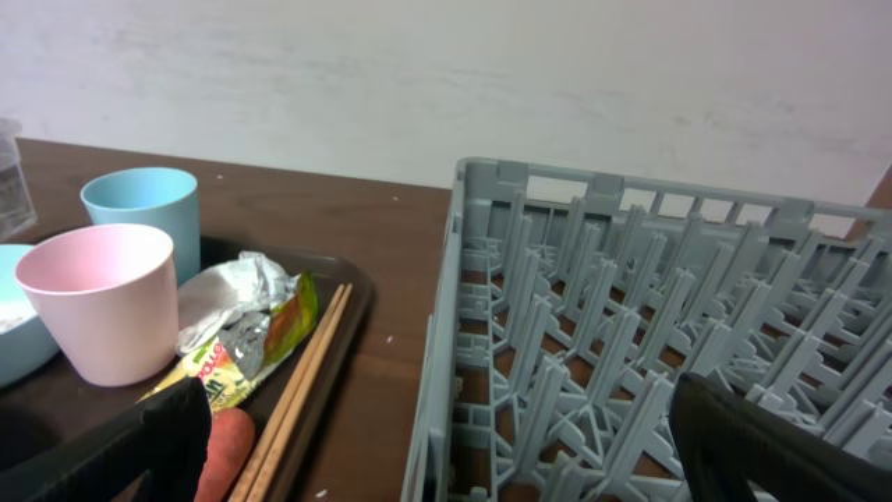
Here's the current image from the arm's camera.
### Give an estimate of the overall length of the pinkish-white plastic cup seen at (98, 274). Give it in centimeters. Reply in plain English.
Approximately 10.0 cm.

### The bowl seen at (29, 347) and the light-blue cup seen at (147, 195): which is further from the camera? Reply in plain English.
Farther: the light-blue cup

